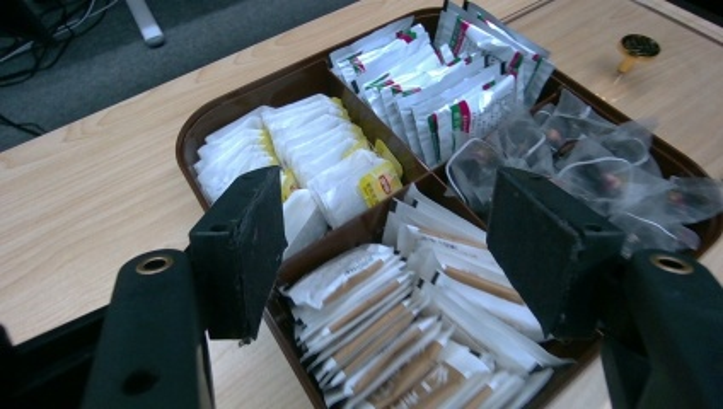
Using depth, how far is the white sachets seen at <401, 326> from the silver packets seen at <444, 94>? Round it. That's roughly 15 cm.
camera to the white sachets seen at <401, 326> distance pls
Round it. Close to 18 cm.
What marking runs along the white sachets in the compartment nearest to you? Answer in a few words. A tan-brown stripe
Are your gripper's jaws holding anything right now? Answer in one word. No
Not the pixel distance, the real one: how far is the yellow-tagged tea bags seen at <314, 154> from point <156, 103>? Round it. Estimated: 19 cm.
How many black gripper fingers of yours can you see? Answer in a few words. Two fingers
